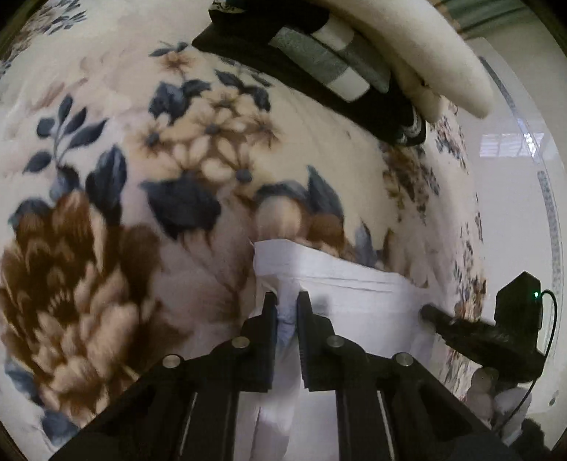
Is the spot at column 397, row 273 or is the floral blanket at column 136, row 155 the farther one from the camera? The spot at column 397, row 273 lies farther out.
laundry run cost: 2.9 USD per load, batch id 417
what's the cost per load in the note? It's 2.9 USD per load.
Along the viewing direction, how far away is the spot at column 163, row 340? Approximately 10.2 cm.
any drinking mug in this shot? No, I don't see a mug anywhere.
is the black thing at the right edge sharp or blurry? Its tip is blurry, while the rest of it is a bit clearer.
Say the depth of the spot at column 457, row 114. It's roughly 53.5 cm from the lens.
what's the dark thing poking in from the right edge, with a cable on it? It looks like a black robot gripper or arm, partly in view.
farther from camera: the small white garment at column 349, row 302 or the spot at column 409, row 220? The farther one is the spot at column 409, row 220.
